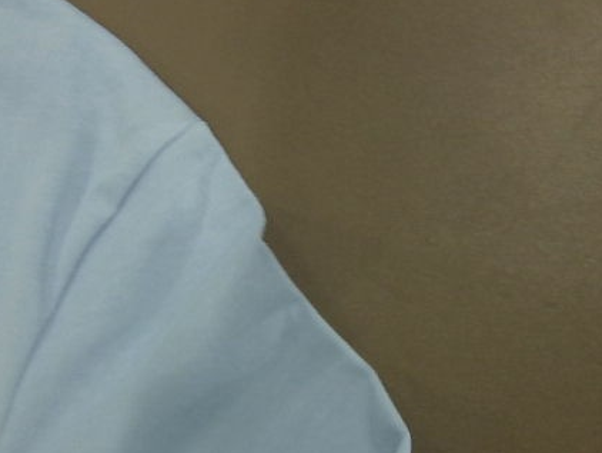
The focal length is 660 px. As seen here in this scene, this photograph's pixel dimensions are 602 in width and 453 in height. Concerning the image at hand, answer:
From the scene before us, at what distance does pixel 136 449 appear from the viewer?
20.0 centimetres

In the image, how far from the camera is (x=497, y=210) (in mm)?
213

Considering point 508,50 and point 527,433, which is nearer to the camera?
point 527,433

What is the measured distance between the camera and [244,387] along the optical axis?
8.02 inches

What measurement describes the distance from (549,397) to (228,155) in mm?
129

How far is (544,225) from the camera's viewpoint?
0.210 metres

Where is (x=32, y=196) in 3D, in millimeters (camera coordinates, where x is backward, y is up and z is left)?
(-234, 11, 95)

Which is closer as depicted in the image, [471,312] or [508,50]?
[471,312]

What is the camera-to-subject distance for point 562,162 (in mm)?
215

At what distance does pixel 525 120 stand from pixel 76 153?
0.156 meters

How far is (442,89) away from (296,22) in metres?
0.059

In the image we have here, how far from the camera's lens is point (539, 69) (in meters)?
0.226

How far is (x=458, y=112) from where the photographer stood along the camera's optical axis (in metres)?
0.225

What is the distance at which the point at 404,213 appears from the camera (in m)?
0.216

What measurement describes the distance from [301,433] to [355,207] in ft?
0.244

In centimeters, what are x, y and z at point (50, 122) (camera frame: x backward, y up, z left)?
(-24.2, 3.8, 9.1)

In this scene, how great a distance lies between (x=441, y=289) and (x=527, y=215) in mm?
36

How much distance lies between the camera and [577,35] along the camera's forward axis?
22.9cm

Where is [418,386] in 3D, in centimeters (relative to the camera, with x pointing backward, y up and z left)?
(-19.9, -4.9, -3.6)

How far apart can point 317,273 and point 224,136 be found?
60 millimetres

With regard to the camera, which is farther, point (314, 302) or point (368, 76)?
point (368, 76)
